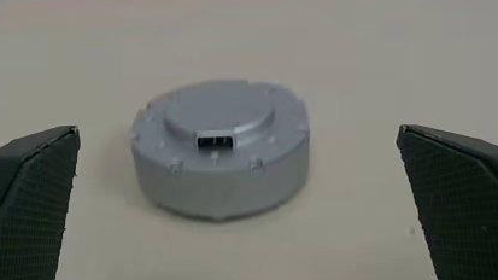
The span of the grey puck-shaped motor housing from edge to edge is 3.0 inches.
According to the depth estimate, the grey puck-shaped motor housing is 8.0 inches from the camera.
